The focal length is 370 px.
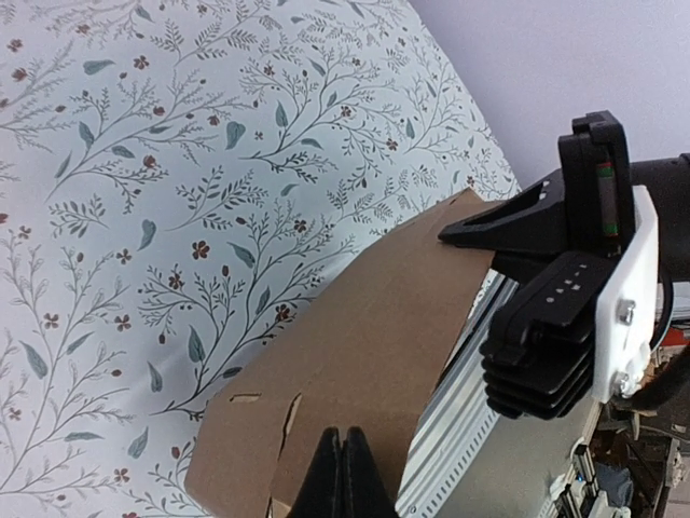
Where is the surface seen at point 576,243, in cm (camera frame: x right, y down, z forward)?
(9.5, -0.4, 12.9)

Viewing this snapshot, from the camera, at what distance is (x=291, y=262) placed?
356 millimetres

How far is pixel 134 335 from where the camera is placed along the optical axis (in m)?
0.265

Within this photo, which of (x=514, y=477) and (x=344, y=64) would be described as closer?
(x=344, y=64)

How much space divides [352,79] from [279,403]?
0.423 metres

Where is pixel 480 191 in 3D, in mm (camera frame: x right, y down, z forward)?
(221, -99, 553)

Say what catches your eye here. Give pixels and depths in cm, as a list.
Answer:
- raised cardboard (367,335): 14.2 cm

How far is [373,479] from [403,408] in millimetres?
33

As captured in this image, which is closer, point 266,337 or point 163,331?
point 163,331

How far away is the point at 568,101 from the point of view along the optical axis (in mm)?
523

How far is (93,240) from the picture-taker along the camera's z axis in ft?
0.844

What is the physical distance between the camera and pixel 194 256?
0.305m

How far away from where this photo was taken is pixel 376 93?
18.21 inches

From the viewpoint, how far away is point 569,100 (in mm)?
521

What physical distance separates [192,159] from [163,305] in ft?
0.446

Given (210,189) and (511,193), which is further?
(511,193)

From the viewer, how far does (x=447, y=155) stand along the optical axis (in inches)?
20.55

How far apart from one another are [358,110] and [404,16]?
0.870 feet
